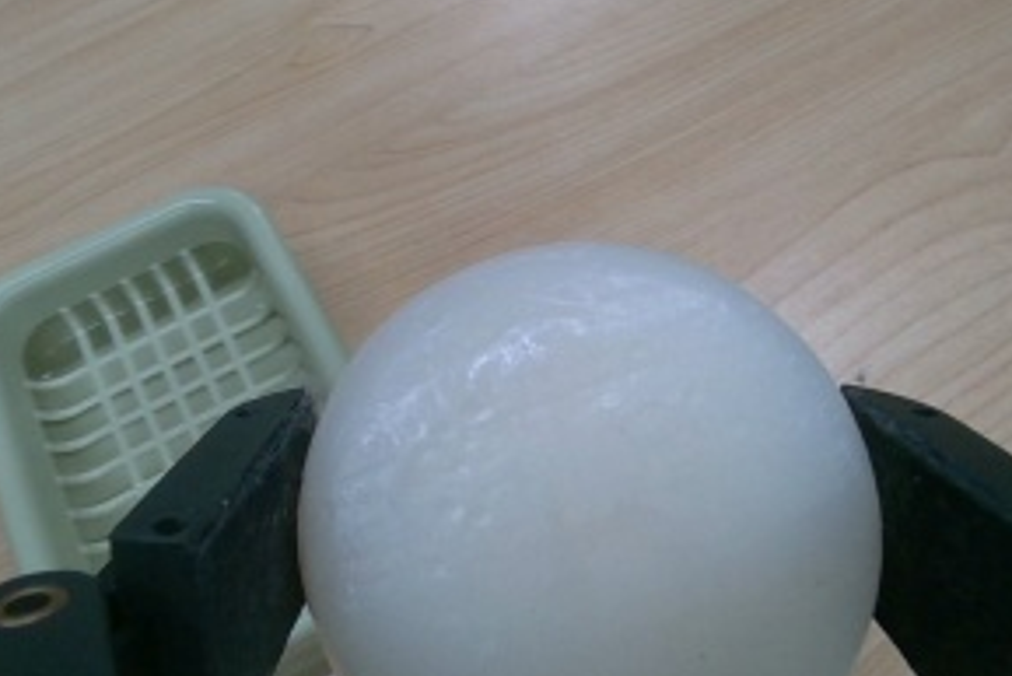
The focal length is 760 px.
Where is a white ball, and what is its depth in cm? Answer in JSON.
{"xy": [590, 527], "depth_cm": 7.3}
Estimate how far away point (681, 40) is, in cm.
25.7
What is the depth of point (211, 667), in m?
0.07
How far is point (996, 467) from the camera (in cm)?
7.6
